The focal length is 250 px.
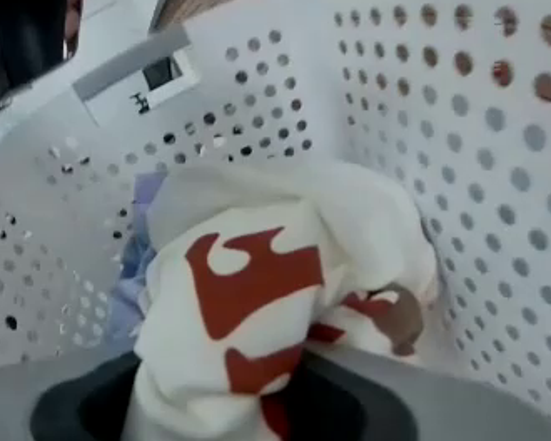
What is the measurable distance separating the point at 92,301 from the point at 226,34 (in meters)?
0.213

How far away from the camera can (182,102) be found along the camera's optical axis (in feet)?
0.477

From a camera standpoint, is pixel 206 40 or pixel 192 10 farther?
pixel 192 10

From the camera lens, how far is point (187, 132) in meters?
0.157

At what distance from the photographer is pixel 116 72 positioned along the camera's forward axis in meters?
0.119

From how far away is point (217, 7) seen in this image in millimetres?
117

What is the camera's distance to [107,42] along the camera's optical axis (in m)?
2.706

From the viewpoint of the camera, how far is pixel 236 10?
122 millimetres

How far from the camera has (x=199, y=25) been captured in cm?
12.0

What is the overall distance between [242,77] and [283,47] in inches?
1.29

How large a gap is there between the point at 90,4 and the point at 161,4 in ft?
6.518

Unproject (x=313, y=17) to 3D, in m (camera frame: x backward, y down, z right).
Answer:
(-0.126, -0.118, 0.027)

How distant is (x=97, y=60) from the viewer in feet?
9.060

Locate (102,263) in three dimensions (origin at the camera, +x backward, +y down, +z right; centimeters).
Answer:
(-16.9, 3.6, -13.6)

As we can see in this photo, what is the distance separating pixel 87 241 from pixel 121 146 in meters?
0.081

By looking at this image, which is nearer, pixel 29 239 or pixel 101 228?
pixel 29 239

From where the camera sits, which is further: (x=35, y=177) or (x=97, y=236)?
(x=97, y=236)

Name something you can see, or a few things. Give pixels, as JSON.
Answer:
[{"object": "white garment", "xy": [239, 289]}]
